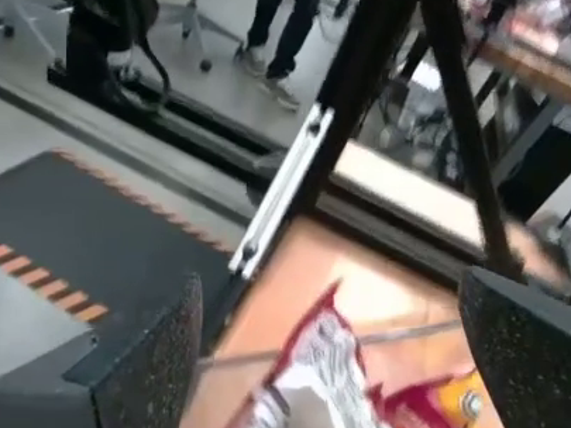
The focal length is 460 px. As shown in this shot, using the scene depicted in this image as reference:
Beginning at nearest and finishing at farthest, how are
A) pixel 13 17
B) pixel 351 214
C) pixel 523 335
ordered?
pixel 523 335 → pixel 351 214 → pixel 13 17

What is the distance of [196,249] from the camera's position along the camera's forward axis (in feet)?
4.67

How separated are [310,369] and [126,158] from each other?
63.27 inches

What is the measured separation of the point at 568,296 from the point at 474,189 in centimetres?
19.2

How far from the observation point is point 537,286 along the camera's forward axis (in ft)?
1.47

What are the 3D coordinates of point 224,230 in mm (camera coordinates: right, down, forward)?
(-204, 55, 1529)

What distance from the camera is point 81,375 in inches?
2.35

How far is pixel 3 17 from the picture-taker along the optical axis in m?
1.94

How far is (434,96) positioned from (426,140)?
607 mm

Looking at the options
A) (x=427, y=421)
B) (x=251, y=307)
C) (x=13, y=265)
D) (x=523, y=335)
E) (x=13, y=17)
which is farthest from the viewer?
(x=13, y=17)

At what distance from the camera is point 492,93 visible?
8.188 ft

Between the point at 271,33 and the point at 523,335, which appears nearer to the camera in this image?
the point at 523,335

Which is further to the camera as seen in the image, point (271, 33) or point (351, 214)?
point (271, 33)

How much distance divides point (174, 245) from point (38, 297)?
40.4cm

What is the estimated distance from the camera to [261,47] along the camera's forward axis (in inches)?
99.26

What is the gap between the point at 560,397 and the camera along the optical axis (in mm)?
72

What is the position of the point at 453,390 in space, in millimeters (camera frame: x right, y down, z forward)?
(96, 102, 260)

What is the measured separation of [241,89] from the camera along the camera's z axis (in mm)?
2326

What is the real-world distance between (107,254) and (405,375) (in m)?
1.13

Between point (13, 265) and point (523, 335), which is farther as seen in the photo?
point (13, 265)

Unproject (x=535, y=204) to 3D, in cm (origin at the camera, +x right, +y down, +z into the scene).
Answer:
(113.2, -4.1, 207.4)

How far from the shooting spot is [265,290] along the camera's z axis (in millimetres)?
354

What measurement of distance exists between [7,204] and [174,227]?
477 mm
